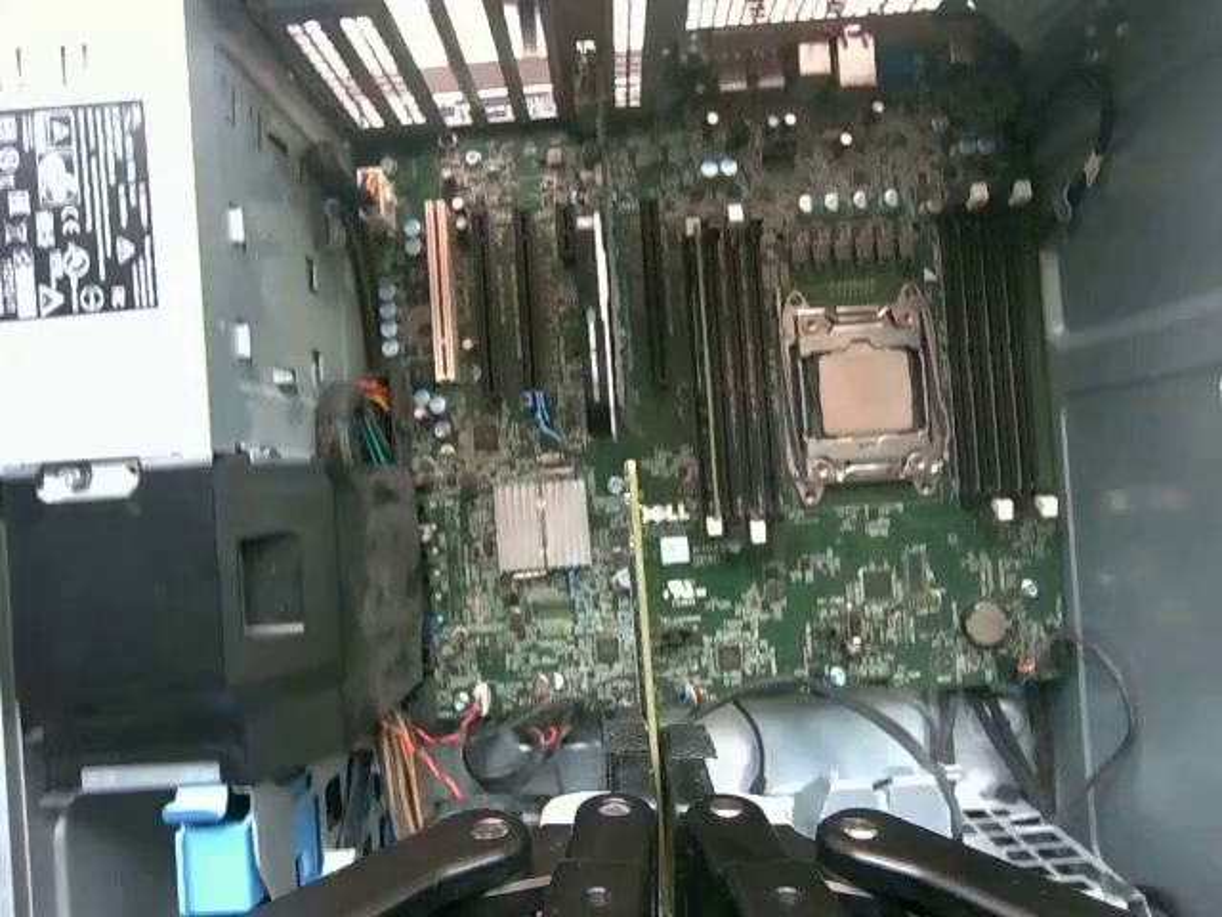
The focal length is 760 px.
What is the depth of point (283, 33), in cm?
27.9
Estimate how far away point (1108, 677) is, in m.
0.336
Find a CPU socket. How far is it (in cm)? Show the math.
Position in the image: (863, 392)
Edge pixels: (858, 306), (869, 479)
Size in the image = √((869 - 858)² + (479 - 306)²) = 173 px
Real size ≈ 8.3 cm
Depth = focal length × real size / size in the image = 760 × 8.3 / 173 = 36.5 cm
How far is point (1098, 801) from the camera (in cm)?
34.9
